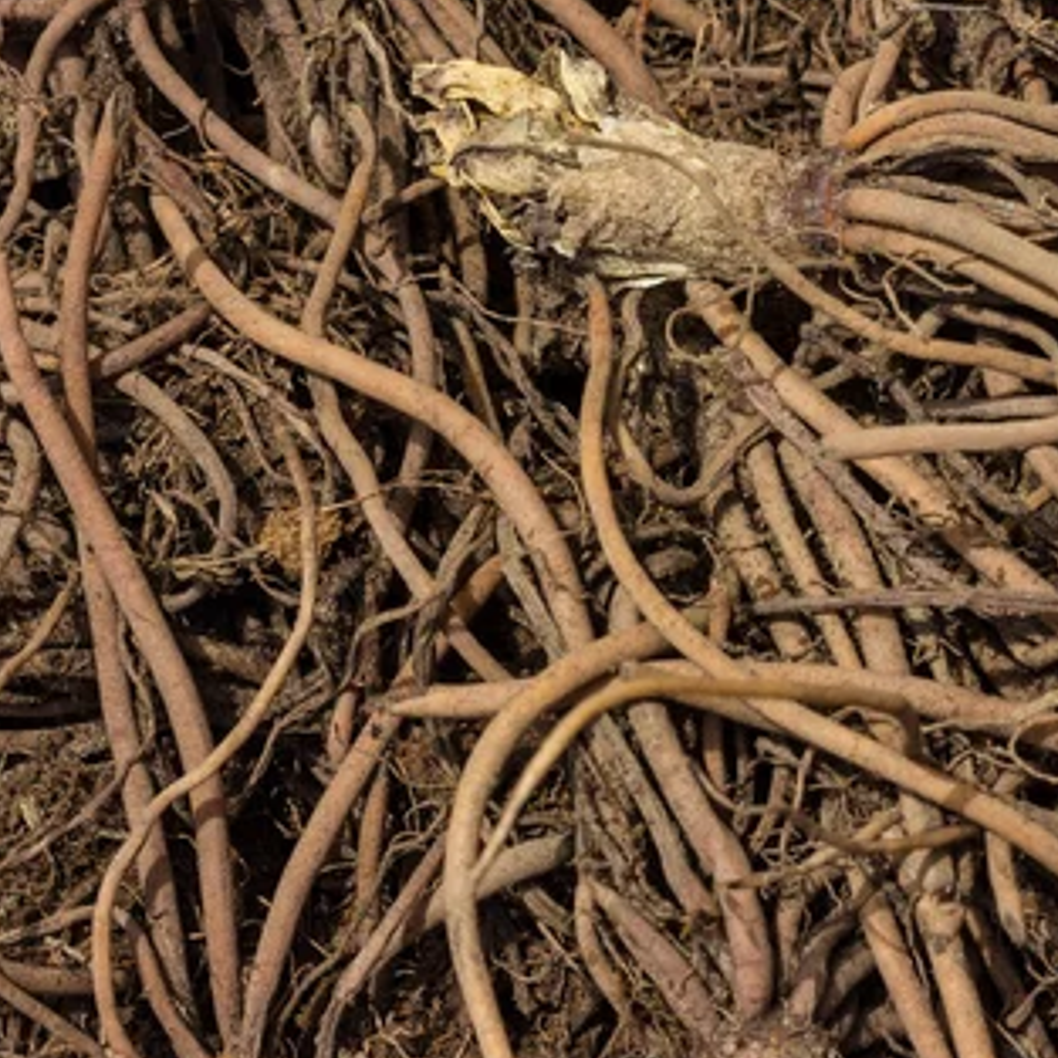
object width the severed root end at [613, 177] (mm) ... 19
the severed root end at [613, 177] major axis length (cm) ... 4.9
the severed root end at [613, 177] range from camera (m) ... 0.355
